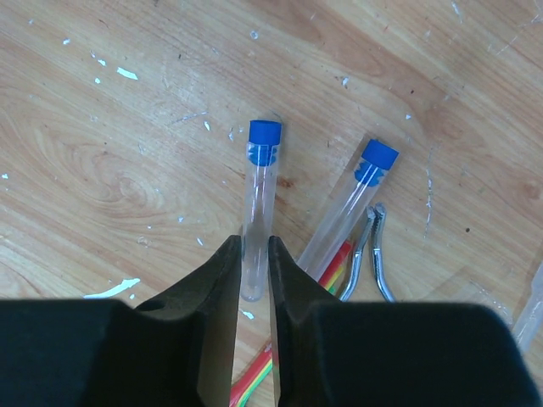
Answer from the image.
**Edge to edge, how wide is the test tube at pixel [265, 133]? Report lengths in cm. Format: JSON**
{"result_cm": 1.3}

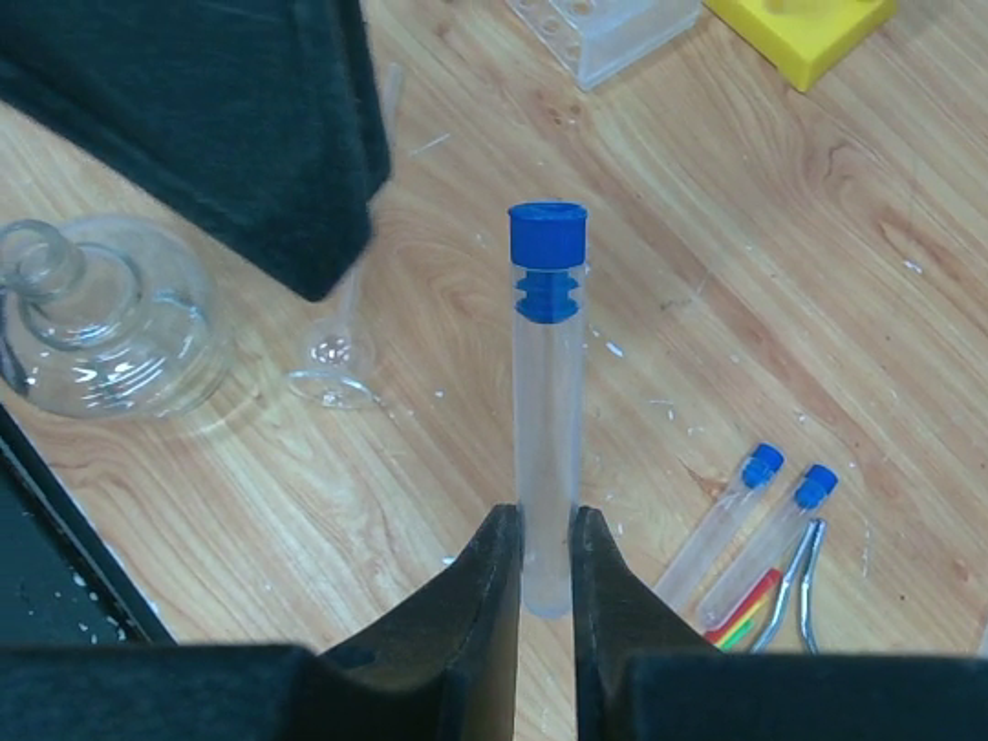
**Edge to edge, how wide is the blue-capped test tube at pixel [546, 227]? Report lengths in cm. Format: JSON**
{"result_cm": 1.2}

